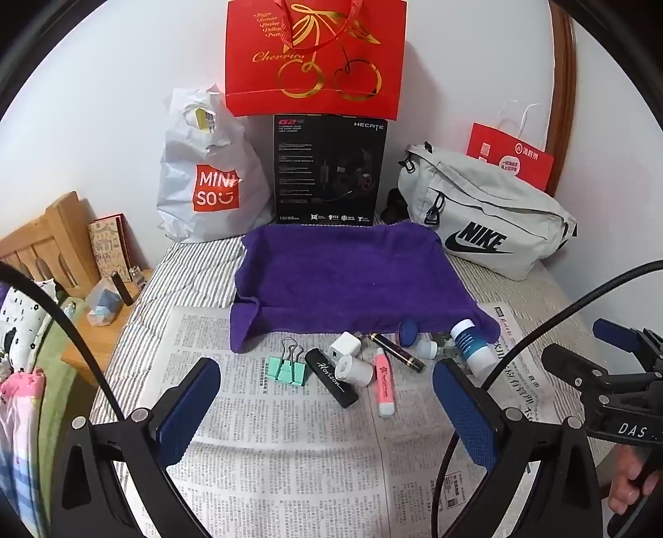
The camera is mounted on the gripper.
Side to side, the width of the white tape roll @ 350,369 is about three centimetres.
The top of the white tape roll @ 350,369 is three centimetres above the bed.
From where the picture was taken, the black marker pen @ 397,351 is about twenty-nine centimetres away.
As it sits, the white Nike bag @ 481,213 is nineteen centimetres tall.
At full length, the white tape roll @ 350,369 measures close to four centimetres.
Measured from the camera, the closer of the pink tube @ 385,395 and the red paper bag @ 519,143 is the pink tube.
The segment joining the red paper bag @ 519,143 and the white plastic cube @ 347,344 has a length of fifty-nine centimetres.
